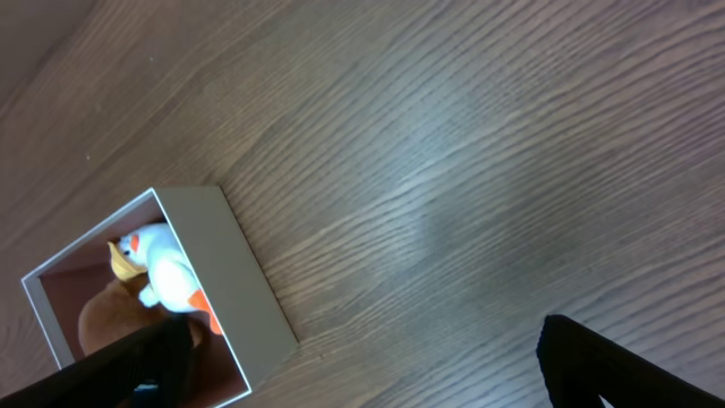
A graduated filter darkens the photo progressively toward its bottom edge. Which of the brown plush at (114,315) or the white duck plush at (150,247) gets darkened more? the brown plush
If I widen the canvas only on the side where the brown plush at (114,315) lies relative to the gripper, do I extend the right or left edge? left
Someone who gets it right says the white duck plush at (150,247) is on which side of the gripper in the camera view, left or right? left
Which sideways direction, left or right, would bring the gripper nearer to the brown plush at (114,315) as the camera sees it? left
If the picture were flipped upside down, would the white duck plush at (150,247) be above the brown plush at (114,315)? no
